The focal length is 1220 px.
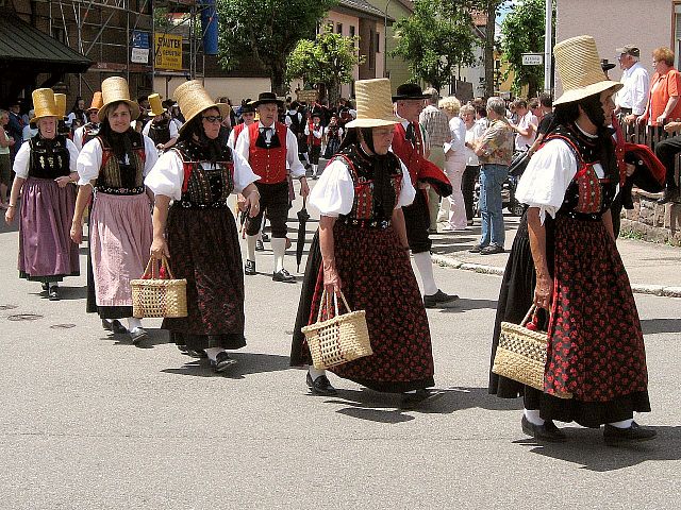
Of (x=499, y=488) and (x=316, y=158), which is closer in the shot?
(x=499, y=488)

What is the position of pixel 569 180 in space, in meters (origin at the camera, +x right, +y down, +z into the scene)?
(1.08, -0.35, 5.73)

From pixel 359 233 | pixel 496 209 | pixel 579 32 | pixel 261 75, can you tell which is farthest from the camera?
pixel 261 75

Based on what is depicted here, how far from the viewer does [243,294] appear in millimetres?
8125

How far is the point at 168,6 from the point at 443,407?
1254 inches

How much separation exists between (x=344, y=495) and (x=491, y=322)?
4.74 meters

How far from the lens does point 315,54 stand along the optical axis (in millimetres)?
57938

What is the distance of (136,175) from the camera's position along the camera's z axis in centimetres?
916

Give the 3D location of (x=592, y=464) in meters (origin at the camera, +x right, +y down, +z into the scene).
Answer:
(1.19, 1.00, 5.78)

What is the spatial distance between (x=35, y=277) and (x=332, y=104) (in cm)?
4400

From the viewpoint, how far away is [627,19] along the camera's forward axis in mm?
23656

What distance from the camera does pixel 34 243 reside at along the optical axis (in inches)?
449

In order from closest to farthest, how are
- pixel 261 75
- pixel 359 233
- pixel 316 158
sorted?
pixel 359 233
pixel 316 158
pixel 261 75

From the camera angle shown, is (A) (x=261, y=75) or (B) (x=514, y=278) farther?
(A) (x=261, y=75)

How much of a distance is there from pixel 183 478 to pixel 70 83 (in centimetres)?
2861

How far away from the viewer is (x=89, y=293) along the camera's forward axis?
948cm

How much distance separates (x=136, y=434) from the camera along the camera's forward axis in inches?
253

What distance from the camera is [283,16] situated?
49250 millimetres

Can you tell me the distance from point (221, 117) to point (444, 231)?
9.02 m

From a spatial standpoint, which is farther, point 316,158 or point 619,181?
point 316,158

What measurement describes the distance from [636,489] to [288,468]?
5.24ft

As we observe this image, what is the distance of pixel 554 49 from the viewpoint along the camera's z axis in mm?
6066

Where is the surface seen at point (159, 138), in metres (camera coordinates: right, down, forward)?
(-2.62, -1.68, 17.62)
